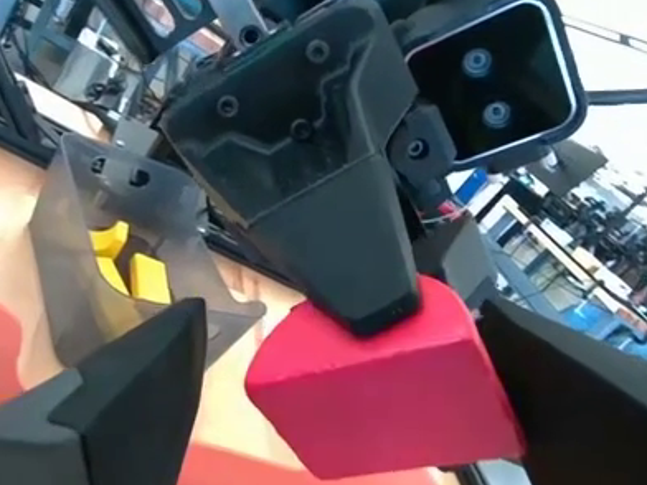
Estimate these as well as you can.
So how far away from us is the red block at column 373, row 381 in this picture?
A. 44 millimeters
B. 24 millimeters
C. 83 millimeters

C. 83 millimeters

So how far away from us is pixel column 563, row 170 in this picture?
A. 18497 millimeters
B. 11302 millimeters
C. 6906 millimeters
D. 4220 millimeters

D. 4220 millimeters

So how far away from us is pixel column 134, row 444 in this picture?
A. 74 millimeters
B. 31 millimeters
C. 48 millimeters
D. 114 millimeters

A. 74 millimeters

